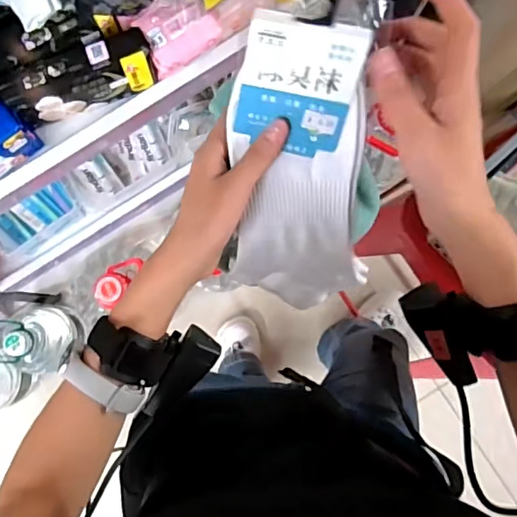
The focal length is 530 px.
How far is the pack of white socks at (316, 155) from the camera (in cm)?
38.0
